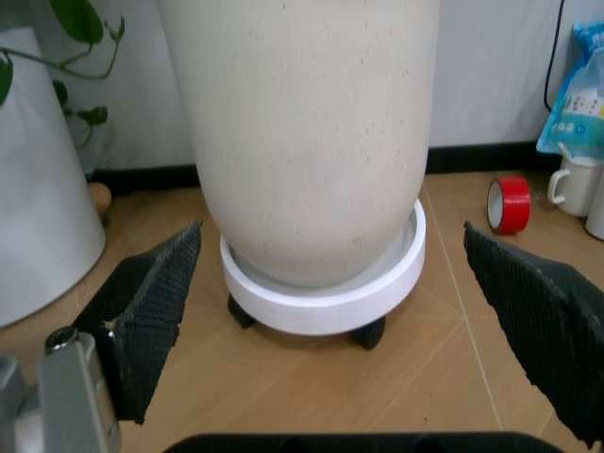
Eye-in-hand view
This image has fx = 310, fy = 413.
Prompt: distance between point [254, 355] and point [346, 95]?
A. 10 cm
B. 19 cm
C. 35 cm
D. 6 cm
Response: C. 35 cm

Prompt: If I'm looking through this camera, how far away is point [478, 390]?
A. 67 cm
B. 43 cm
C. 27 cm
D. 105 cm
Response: B. 43 cm

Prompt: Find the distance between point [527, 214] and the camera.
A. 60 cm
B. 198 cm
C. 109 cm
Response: A. 60 cm

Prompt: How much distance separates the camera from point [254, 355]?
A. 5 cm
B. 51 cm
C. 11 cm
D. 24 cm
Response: B. 51 cm

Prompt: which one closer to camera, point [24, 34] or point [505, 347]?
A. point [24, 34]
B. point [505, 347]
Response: B. point [505, 347]

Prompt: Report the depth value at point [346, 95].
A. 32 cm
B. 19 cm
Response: A. 32 cm

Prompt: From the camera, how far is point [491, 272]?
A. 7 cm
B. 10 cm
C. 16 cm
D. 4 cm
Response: B. 10 cm

